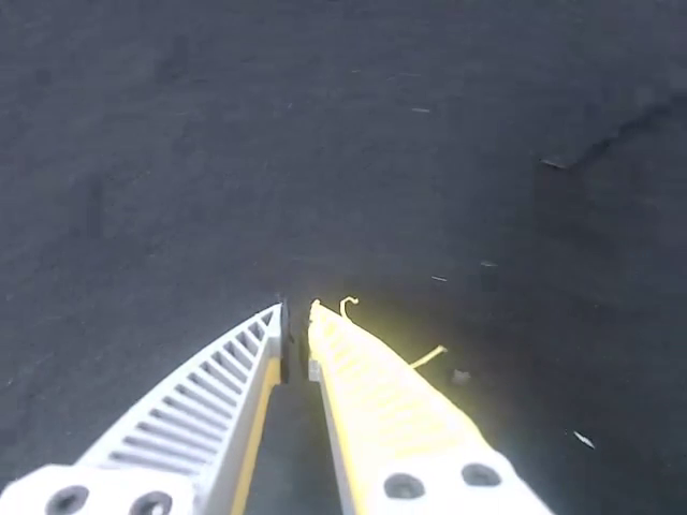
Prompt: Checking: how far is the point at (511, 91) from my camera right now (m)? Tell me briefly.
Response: It's roughly 0.164 metres from the lens.

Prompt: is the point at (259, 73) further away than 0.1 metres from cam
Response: yes

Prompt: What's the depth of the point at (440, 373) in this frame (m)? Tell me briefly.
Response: Estimated at 0.141 metres.

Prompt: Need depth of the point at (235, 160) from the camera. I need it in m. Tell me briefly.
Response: 0.159 metres, roughly.

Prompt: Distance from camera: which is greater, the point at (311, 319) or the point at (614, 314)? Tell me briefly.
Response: The point at (614, 314) is the farther one.

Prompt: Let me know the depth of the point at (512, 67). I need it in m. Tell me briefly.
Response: 0.166 metres from the camera.

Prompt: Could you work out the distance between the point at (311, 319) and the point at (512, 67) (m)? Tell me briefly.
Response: Just about 0.112 metres.

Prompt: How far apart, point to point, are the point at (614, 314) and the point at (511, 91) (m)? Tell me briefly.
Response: Around 0.078 metres, point to point.

